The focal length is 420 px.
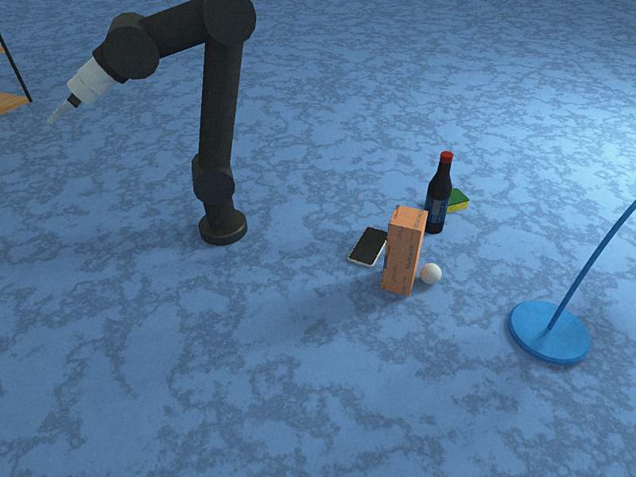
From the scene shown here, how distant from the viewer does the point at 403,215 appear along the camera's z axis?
0.89m

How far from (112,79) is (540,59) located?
84.33 inches

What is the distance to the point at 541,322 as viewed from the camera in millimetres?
901

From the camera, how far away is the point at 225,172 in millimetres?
1003

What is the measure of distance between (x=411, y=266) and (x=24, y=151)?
146.9 cm

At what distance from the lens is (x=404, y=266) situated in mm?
932

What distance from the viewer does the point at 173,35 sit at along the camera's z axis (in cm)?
81.2

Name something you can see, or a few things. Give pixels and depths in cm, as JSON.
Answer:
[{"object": "box", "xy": [403, 249], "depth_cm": 90.1}, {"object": "ball", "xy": [430, 273], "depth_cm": 98.0}, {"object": "phone", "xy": [368, 247], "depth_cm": 110.2}, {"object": "bottle", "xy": [439, 195], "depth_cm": 106.5}]

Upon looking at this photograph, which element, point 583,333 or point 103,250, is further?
point 103,250

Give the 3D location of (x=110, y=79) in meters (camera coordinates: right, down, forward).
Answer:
(-0.416, -0.319, 0.843)

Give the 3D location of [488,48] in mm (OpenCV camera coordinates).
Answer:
(942, -1052, 2319)

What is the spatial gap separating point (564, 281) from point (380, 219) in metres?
0.48

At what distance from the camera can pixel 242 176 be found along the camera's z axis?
1387mm

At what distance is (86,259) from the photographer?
109.8cm

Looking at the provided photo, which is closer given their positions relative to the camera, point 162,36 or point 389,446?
point 389,446

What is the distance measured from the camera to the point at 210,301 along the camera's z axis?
983 mm

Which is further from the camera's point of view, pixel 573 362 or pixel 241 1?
pixel 573 362

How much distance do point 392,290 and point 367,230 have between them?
0.716ft
